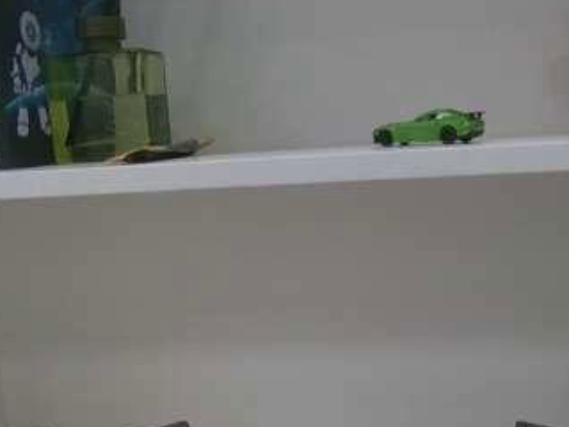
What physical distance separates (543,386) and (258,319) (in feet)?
0.986

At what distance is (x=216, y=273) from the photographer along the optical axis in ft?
2.395

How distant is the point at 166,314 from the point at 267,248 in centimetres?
13.3

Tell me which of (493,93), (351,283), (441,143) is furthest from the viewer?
(351,283)

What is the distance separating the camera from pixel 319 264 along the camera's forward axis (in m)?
0.710

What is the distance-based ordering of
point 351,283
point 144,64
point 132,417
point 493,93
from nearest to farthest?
1. point 144,64
2. point 493,93
3. point 351,283
4. point 132,417

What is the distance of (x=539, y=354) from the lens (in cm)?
68.5

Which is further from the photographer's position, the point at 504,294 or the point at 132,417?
the point at 132,417

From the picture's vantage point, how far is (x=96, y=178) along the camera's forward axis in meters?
0.486

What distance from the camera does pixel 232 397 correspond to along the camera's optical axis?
74.5cm

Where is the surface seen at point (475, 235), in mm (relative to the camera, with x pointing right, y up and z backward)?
(188, -22, -680)

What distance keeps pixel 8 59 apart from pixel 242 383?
38.9 centimetres

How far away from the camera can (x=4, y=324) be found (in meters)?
0.780

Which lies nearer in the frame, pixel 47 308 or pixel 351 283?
pixel 351 283

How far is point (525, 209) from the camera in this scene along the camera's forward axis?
2.195ft

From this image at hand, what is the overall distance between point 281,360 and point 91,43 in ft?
1.177

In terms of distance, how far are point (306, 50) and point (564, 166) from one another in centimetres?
32.3

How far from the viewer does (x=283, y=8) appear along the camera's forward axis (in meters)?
0.686

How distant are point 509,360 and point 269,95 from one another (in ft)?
1.176

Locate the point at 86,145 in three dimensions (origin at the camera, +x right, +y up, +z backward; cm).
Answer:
(-16.7, 5.7, -60.6)

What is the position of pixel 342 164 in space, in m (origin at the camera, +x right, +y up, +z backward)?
(0.038, 0.031, -0.457)

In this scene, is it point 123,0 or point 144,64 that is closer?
point 144,64

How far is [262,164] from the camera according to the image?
1.529 ft
